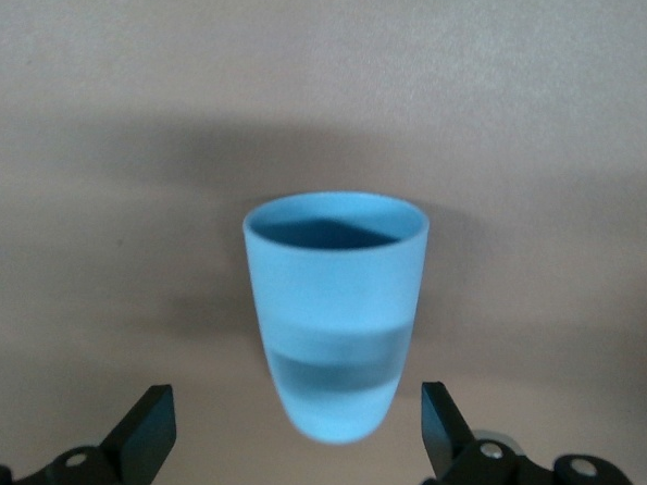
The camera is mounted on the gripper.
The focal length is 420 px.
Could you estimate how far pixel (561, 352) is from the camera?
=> approximately 236mm
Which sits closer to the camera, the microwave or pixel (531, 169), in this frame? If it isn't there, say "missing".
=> missing
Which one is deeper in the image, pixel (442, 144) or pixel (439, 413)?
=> pixel (442, 144)
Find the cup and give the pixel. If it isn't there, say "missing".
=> (337, 312)
